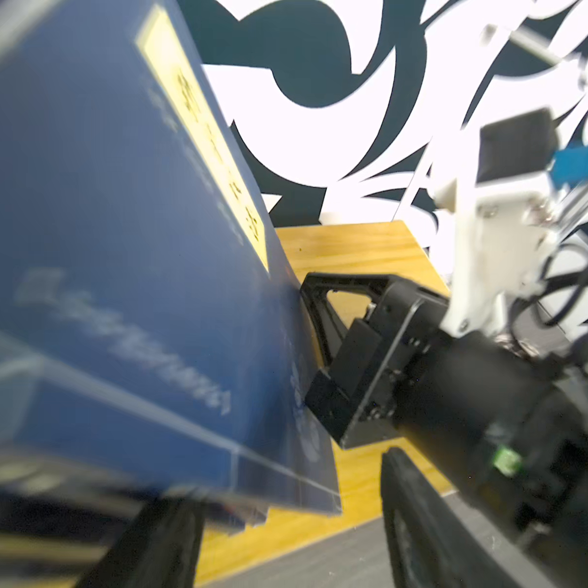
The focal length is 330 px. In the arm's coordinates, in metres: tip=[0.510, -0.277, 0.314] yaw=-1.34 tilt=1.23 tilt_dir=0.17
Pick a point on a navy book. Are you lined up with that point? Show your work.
Navy book: pixel (74, 244)
Where the gripper would land if lowered straight down: (278, 487)
Error right in the picture ≈ -0.046 m
Error up in the picture ≈ 0.012 m
Picture right, in the arm's axes = (cos(yaw), sin(yaw)) = (cos(-1.34), sin(-1.34)) = (0.229, -0.973)
Picture up, in the arm's axes = (-sin(yaw), cos(yaw)) = (0.973, 0.229)
Move = error right × picture right + error up × picture up = -0.046 × (0.229, -0.973) + 0.012 × (0.973, 0.229) = (0.001, 0.048) m
New position = tip + move = (0.510, -0.277) + (0.001, 0.048) = (0.511, -0.229) m
Distance to move = √(0.001² + 0.048²) = 0.048 m
Lined up (within 0.02 m)? 0.048 ≥ 0.02, so no
